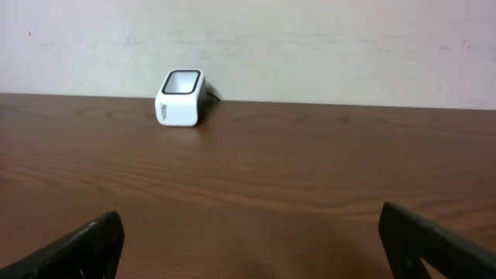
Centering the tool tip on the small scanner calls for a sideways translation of 12.5 cm left.
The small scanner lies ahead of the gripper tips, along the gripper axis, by 40.1 cm.
